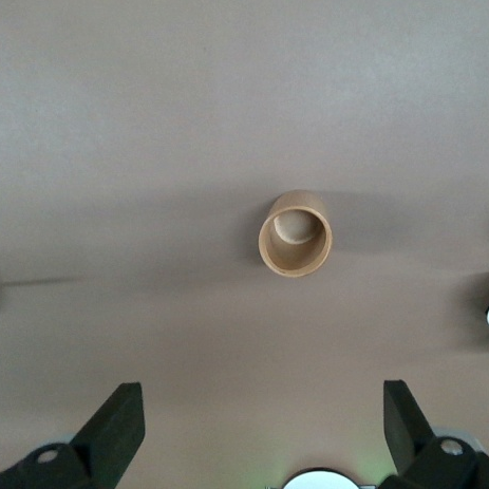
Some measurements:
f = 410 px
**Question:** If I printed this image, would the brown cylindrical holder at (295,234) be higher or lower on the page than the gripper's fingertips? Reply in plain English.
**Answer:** The brown cylindrical holder at (295,234) is higher in the image.

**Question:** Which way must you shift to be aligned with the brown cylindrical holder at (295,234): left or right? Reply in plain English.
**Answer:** From what I can see, right.

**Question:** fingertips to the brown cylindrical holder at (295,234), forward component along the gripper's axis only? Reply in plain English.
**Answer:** About 16 inches.

